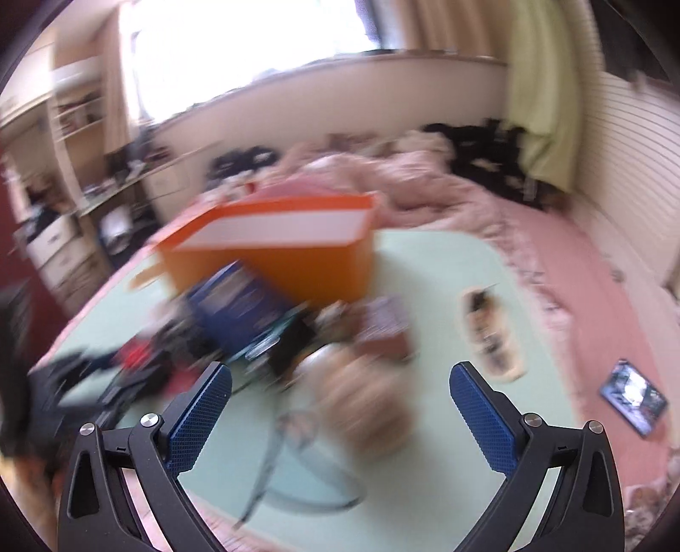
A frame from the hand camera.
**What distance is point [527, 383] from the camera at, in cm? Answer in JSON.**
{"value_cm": 15.9}

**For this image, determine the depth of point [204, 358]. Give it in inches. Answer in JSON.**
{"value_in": 7.8}

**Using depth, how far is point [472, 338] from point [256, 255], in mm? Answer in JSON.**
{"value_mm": 202}

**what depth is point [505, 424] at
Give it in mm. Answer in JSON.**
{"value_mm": 65}

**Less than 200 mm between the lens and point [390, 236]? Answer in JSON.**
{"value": false}

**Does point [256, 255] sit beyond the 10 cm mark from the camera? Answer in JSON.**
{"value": true}

